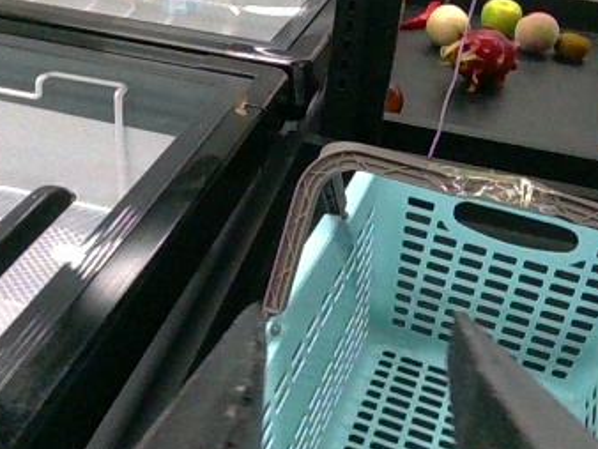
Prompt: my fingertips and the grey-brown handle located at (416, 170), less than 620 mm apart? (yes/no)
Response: yes

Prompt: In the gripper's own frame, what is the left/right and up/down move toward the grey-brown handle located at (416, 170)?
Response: 71 mm to the right; 132 mm down

